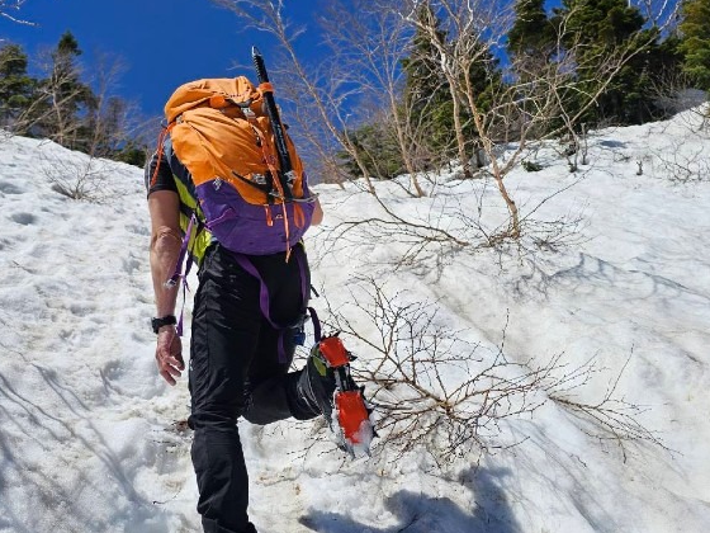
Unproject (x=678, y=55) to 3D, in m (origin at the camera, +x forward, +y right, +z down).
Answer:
(15.33, 9.42, -6.16)

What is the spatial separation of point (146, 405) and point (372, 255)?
109 inches

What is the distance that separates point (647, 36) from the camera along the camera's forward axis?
47.2 feet

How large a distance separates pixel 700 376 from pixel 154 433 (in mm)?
3007

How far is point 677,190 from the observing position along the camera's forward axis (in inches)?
274

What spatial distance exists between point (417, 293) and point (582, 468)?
2.03m

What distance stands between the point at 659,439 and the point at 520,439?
762mm

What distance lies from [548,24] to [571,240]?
41.2 feet

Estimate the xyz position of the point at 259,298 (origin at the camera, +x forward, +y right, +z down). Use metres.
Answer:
(1.89, -0.35, 0.12)

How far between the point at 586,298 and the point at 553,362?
1.08m

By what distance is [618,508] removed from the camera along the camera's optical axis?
2.31m

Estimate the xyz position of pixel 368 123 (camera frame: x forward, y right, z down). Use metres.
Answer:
(8.90, 0.22, -2.43)

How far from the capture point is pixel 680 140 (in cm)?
1134

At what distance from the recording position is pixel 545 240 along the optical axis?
16.3 ft

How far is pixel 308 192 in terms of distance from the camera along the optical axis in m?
2.07

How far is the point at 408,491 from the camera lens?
7.58 ft

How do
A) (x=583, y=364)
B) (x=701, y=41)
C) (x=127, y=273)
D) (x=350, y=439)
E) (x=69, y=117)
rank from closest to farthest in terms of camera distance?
(x=350, y=439), (x=583, y=364), (x=127, y=273), (x=701, y=41), (x=69, y=117)

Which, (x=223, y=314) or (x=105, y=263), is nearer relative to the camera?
(x=223, y=314)

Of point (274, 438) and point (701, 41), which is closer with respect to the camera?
point (274, 438)

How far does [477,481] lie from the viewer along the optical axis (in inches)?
93.8

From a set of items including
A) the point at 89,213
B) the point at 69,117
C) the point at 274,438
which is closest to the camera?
the point at 274,438

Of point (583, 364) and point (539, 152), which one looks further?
point (539, 152)

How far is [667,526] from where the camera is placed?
221 cm
